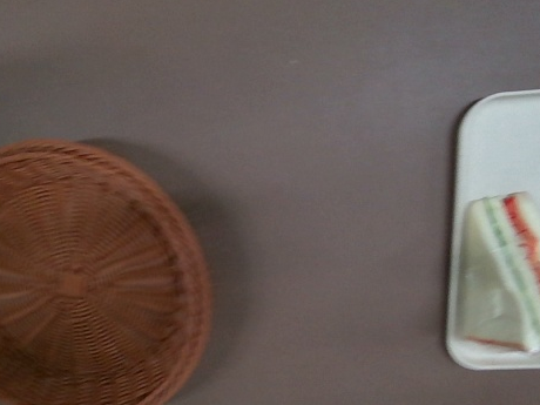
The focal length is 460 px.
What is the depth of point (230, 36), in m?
0.41
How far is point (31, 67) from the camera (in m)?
0.44
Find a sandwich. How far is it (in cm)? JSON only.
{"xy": [515, 274], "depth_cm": 39.9}
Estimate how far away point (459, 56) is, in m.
0.40
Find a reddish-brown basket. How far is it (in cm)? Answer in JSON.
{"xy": [61, 284], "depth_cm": 48.0}
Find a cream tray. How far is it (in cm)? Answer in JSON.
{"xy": [535, 140], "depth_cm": 40.5}
